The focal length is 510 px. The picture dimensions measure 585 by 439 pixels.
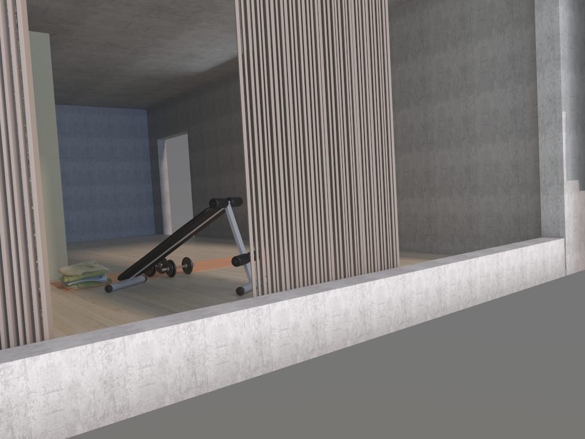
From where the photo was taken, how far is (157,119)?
426 inches

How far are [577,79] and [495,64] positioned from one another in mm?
794

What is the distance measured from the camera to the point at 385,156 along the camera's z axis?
3.10 meters

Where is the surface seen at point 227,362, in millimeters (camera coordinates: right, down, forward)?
(-280, 612, 2166)

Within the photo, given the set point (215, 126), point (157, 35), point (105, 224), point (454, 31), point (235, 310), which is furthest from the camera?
point (105, 224)

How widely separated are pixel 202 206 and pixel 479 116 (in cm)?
584

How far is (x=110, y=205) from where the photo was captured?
425 inches

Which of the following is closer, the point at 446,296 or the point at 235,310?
the point at 235,310

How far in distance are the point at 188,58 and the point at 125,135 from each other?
4263mm

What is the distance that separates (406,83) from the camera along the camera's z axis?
5638mm

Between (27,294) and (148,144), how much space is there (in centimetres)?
986

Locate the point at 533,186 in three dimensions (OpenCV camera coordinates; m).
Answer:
(2.20, -0.30, 4.61)

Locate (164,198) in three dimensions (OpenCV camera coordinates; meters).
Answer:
(-2.79, -0.46, 11.07)

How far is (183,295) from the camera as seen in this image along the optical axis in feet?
13.0

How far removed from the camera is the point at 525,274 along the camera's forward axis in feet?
12.2

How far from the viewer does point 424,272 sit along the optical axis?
2998mm

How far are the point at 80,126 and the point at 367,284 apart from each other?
30.6 ft

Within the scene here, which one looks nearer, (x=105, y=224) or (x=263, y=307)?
(x=263, y=307)

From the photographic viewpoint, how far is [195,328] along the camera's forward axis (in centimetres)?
207

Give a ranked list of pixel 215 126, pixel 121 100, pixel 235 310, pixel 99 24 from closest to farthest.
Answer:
pixel 235 310 → pixel 99 24 → pixel 215 126 → pixel 121 100

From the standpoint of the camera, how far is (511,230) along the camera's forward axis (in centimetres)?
481

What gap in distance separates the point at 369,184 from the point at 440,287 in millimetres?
763

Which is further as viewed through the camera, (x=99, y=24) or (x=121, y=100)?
(x=121, y=100)
